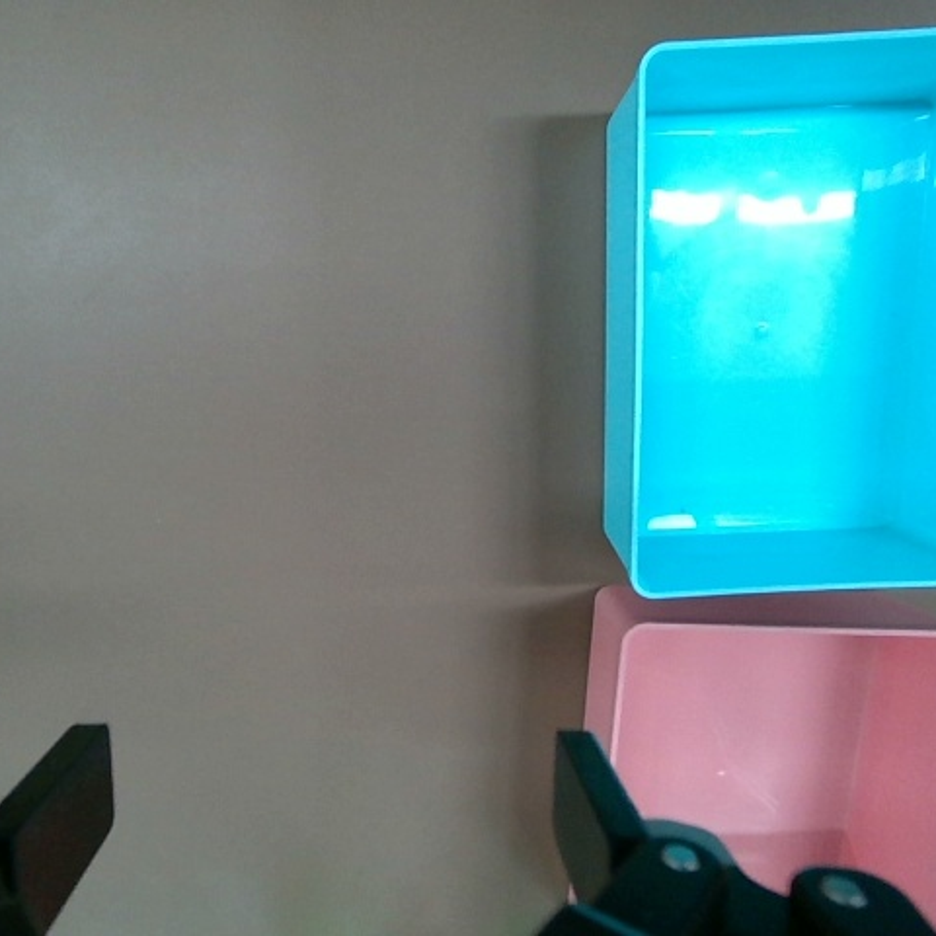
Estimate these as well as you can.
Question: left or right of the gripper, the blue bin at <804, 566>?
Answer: That's right.

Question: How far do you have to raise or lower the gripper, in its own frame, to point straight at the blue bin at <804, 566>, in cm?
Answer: Go 4.3 centimeters down.

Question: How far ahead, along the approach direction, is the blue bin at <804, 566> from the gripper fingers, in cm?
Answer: Around 33.3 centimeters forward.

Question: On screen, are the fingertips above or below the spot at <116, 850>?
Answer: In the frame, the fingertips are above the spot at <116, 850>.

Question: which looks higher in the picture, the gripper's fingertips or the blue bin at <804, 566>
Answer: In the picture, the blue bin at <804, 566> appears higher than the gripper's fingertips.

